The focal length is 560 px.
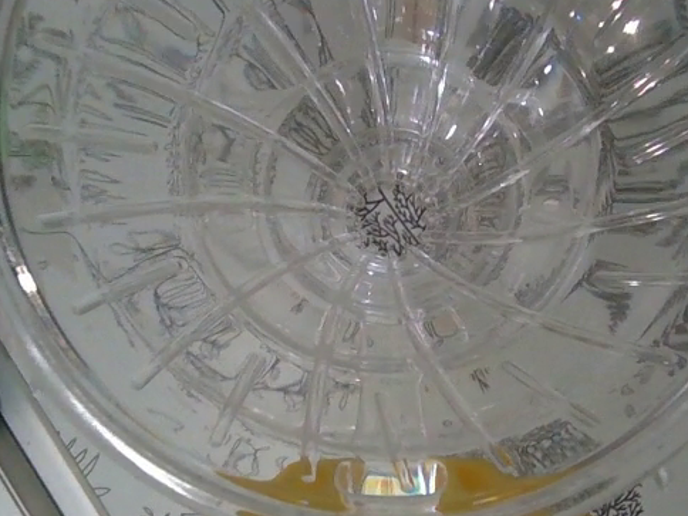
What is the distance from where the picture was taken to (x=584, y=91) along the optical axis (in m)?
0.144

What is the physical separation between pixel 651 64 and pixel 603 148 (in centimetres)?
2.6

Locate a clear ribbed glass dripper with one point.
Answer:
(393,212)

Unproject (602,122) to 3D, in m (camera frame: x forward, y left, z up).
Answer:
(0.143, -0.068, 0.036)

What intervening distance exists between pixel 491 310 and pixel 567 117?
0.180ft

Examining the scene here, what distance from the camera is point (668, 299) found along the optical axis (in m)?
0.137

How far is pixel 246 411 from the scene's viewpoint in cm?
14.6

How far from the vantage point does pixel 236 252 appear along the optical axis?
152mm

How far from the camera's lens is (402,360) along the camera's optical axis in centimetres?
14.5

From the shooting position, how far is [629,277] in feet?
0.457

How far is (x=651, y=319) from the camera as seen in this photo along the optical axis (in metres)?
0.137

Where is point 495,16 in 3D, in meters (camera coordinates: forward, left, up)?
(0.149, -0.041, 0.065)

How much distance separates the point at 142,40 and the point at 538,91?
108 millimetres

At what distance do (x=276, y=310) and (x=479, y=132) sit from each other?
72 mm

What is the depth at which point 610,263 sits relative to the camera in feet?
0.460
